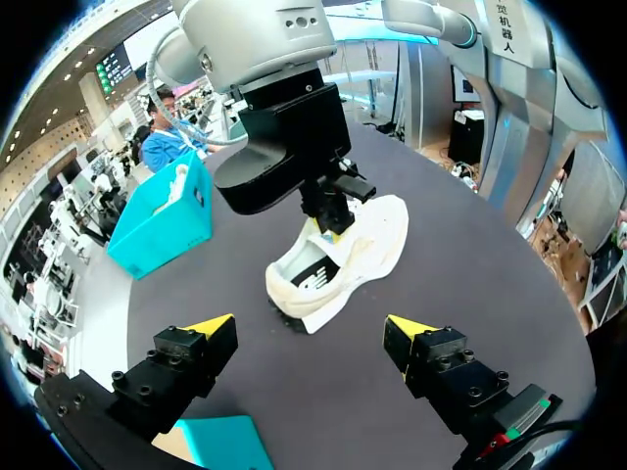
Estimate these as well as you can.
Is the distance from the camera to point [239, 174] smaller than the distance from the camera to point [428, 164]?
yes
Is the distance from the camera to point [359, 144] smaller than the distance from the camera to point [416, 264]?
no
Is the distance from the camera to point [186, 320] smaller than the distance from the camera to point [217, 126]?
yes
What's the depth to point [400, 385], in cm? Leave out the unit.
21.4
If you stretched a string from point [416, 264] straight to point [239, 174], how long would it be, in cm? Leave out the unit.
31.5
